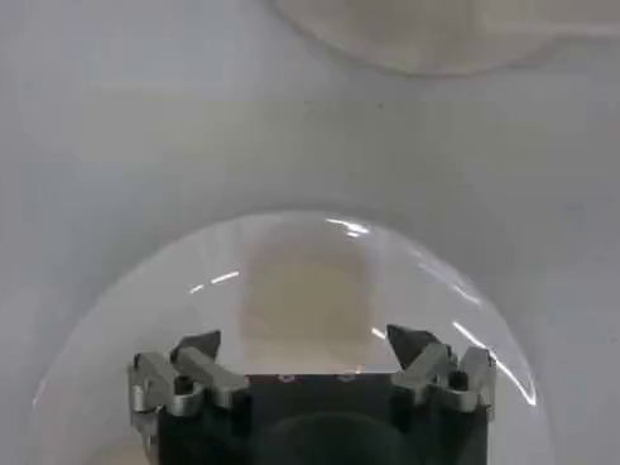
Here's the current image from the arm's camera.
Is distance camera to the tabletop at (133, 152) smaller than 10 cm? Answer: No
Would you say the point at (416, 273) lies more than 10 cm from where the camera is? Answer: Yes
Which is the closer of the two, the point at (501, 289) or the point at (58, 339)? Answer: The point at (58, 339)
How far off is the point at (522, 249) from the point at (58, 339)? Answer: About 30.9 cm
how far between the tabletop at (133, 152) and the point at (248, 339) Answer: About 14.0 cm
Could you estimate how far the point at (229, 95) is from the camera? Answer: About 27.0 cm
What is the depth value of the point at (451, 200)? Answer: About 28.4 cm
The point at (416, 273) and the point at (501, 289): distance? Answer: About 7.2 cm
